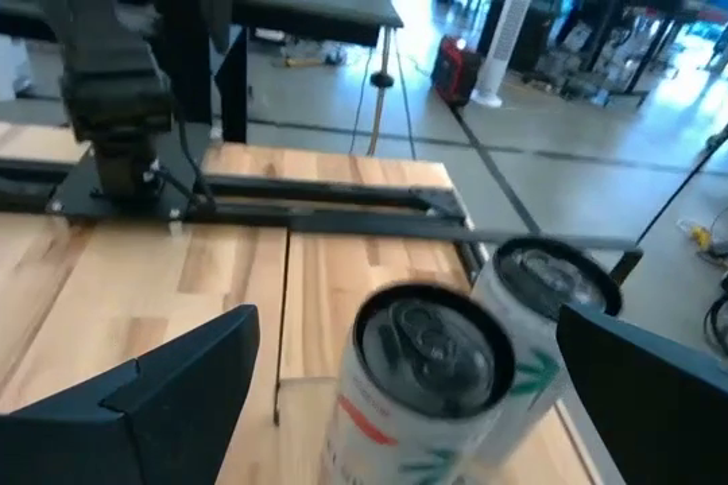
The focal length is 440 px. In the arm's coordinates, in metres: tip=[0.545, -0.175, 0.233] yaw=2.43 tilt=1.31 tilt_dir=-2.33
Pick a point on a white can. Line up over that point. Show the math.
White can: pixel (428, 354)
Spot straight below the gripper: (387, 395)
Gap right in the image ≈ 0.013 m
Gap up in the image ≈ 0.015 m
Image right, in the arm's axes = (cos(yaw), sin(yaw)) = (cos(2.43), sin(2.43)) = (-0.757, 0.653)
Image up, in the arm's axes = (-sin(yaw), cos(yaw)) = (-0.653, -0.757)
Move = gap right * image right + gap up * image up = 0.013 * (-0.757, 0.653) + 0.015 * (-0.653, -0.757) = (-0.020, -0.003) m
Goal = tip + move = (0.545, -0.175) + (-0.020, -0.003) = (0.525, -0.178) m
Length of the move = sqrt((-0.020)^2 + (-0.003)^2) = 0.02022 m
Lined up before moving (within 0.02 m)? 0.02022 >= 0.02, so no
